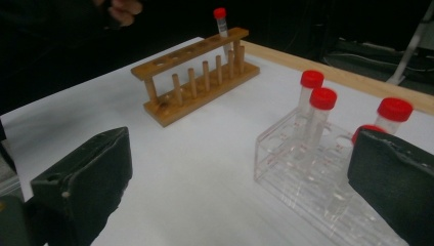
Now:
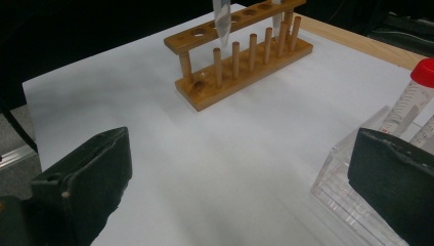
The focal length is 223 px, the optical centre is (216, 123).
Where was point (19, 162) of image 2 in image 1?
out of view
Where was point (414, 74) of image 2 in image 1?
[301, 81]
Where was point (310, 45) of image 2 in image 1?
[257, 68]
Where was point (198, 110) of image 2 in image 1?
[163, 126]
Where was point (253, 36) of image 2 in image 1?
[204, 63]
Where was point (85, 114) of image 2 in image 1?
[62, 137]
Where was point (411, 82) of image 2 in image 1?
[302, 86]
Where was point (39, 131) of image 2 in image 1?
[18, 156]
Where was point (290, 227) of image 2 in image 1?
[237, 208]
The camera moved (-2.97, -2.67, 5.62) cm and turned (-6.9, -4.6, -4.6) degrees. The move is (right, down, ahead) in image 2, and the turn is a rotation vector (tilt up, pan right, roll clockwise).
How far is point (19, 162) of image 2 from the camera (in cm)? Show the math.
In image 1: out of view, so can't triangulate
Depth ≈ 110.1 cm
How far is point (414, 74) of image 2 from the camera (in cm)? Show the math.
In image 1: (301, 81)
Lens distortion: small
With the camera's turn undone = (301, 81) rotated by (6.9, 4.6, 4.6) degrees = (330, 59)
Shift in x = 330 - 414 = -84 px
Pixels from centre = 330 - 216 = 114 px
Depth = (focal length × move right - pixels from centre × move ahead) / shift = (223 × (-2.97) - 114 × 5.62) / (-84) = (-662.31 - 640.68) / (-84) = -1302.99 / (-84) = 15.5 cm
